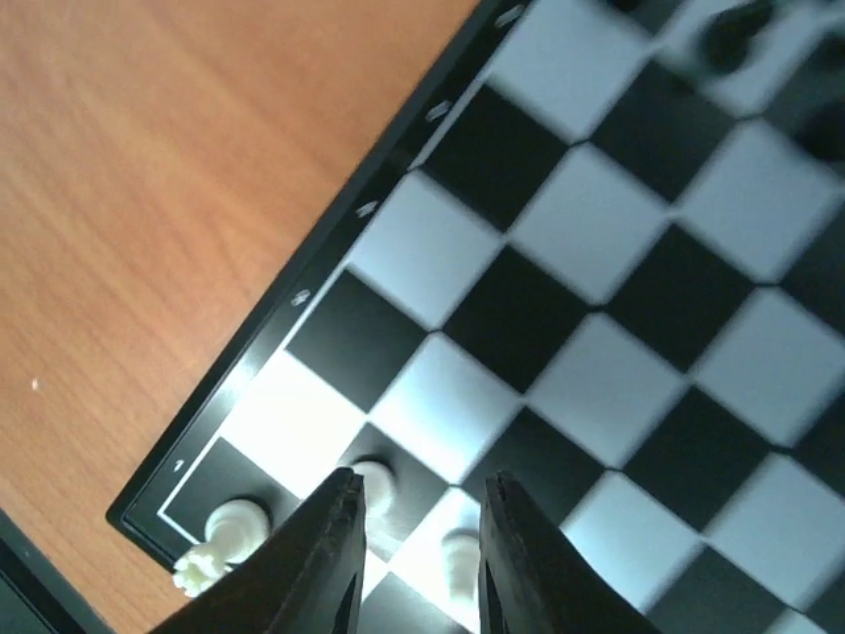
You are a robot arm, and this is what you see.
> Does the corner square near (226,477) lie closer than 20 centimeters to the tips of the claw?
Yes.
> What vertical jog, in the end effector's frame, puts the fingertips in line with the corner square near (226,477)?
4.0 centimeters down.
